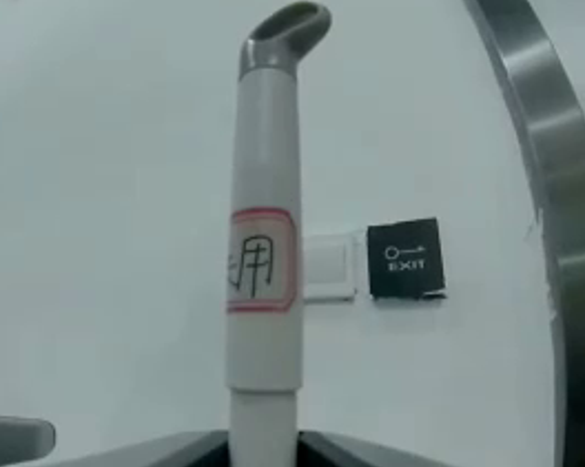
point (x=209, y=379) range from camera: 43.6 cm.
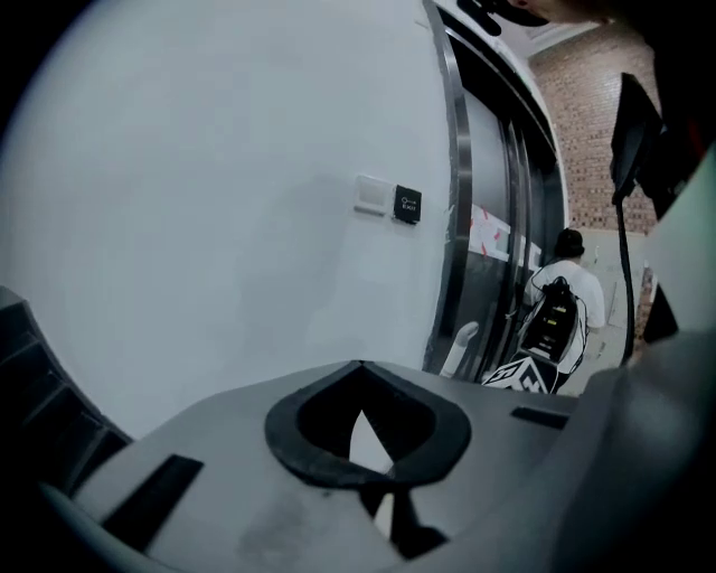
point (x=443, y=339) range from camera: 52.1 cm.
